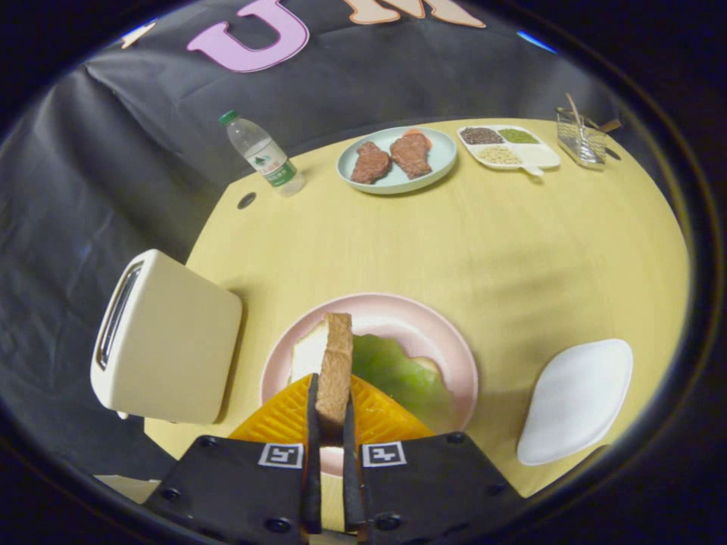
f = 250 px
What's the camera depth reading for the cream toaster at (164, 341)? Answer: 0.189 m.
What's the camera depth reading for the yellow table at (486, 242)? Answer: 0.270 m.
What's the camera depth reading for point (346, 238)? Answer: 0.345 m.
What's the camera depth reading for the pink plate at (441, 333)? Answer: 0.217 m.
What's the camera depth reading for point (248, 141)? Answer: 0.338 m.
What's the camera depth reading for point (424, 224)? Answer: 0.314 m.
